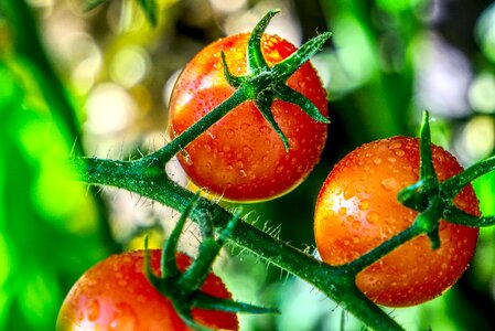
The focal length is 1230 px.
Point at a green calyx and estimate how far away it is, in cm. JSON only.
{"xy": [275, 76], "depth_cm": 20.1}
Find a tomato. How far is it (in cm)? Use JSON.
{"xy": [383, 219], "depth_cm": 20.4}
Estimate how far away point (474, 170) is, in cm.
19.2
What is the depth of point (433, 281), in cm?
20.9
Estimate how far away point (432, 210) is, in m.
0.188
